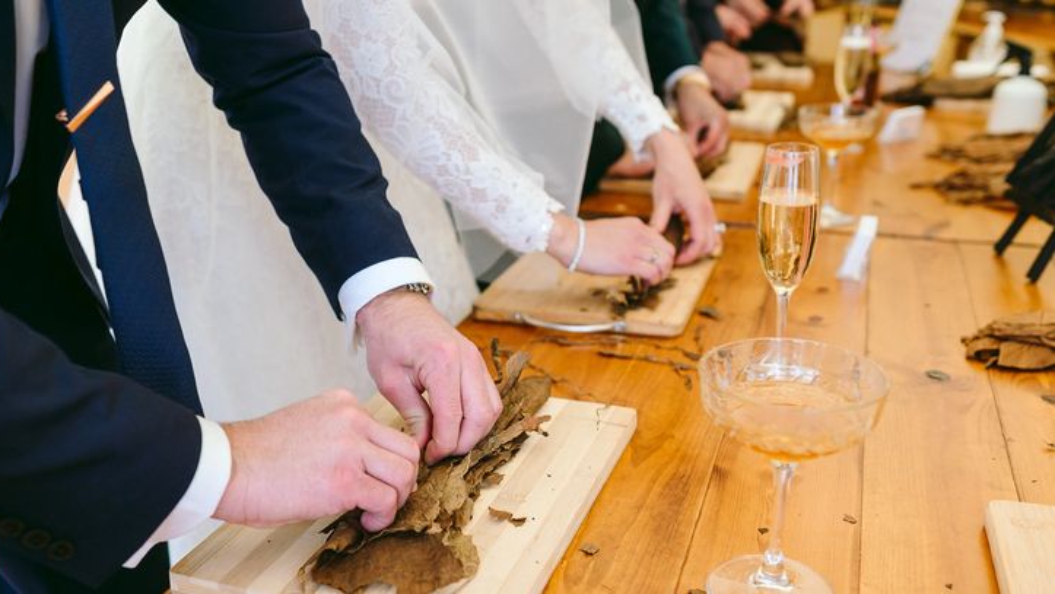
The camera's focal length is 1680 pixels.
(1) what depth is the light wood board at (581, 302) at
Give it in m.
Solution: 1.67
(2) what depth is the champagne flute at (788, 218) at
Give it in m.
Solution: 1.45
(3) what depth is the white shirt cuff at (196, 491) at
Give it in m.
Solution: 1.11
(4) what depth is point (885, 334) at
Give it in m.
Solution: 1.59
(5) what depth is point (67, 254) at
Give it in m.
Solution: 1.43
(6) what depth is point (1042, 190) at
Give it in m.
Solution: 1.77
